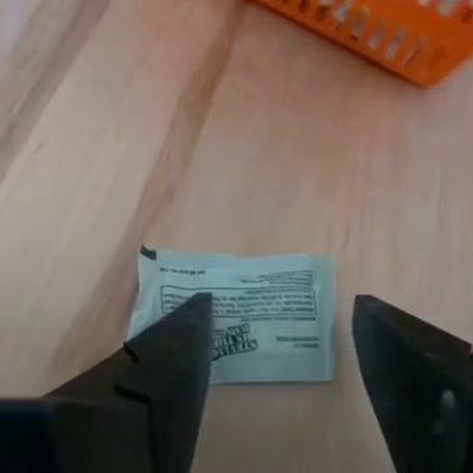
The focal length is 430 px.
Operator: The flat white green-printed paper sachet @ x=235, y=313 left of the gripper?
Robot: Yes
